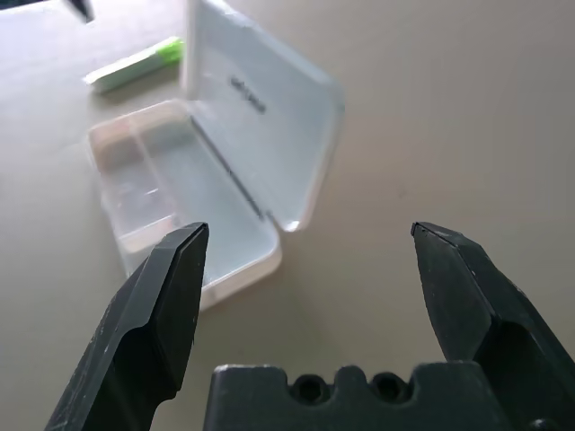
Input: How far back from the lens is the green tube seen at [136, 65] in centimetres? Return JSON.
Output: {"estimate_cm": 38}
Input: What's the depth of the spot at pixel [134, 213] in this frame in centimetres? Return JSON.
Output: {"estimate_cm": 25}
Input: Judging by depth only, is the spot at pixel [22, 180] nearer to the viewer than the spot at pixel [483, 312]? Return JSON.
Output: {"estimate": false}
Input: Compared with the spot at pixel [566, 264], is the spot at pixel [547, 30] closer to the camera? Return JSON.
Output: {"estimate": false}
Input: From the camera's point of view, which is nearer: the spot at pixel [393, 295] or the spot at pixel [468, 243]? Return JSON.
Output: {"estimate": "spot at pixel [468, 243]"}
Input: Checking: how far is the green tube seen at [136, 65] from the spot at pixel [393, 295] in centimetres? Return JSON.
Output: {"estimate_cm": 36}
